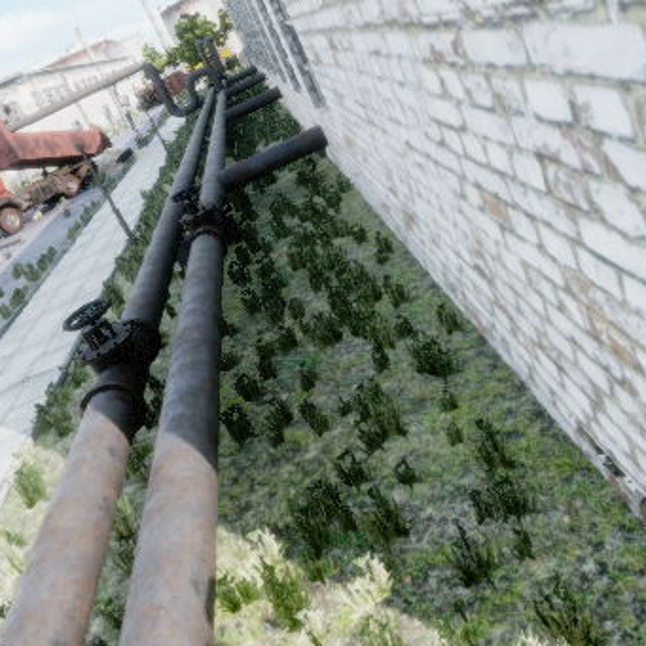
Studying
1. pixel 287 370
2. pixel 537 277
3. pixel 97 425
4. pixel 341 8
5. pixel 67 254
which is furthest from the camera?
pixel 67 254

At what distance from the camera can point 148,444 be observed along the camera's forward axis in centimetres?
785

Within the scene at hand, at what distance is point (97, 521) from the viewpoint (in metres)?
5.29

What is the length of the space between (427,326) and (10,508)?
593cm

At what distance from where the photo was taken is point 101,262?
1748cm

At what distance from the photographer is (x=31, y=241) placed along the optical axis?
2617 centimetres

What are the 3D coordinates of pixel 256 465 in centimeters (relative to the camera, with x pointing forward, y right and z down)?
(688, -75, 148)

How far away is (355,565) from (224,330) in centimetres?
511

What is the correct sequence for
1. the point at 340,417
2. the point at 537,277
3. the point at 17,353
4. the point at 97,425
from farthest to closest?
the point at 17,353 → the point at 340,417 → the point at 97,425 → the point at 537,277

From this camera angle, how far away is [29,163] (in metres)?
32.3

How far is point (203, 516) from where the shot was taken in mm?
4783

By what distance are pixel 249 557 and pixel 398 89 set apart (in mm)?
4246

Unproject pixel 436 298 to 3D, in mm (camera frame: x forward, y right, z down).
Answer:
(8220, 1482, -385)

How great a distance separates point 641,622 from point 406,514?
1.84 meters

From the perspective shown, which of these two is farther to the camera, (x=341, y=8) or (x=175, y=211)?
(x=175, y=211)

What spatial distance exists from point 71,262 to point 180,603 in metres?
17.2

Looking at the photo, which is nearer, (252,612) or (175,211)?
(252,612)

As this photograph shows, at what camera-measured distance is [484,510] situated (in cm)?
515

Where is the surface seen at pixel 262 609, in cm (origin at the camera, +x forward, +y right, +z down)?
(535, -52, 227)

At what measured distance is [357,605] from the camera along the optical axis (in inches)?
198

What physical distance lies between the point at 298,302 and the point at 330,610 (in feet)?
16.1

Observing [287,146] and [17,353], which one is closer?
[17,353]

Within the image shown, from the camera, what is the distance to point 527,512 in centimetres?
508
